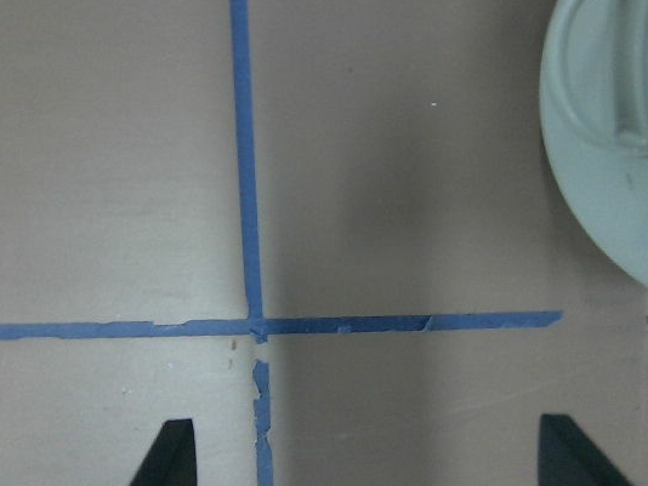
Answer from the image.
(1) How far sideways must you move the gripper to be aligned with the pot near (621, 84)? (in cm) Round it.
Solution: Looks like 10 cm right.
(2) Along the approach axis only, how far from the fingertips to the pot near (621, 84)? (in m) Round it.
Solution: About 0.07 m, forward only.
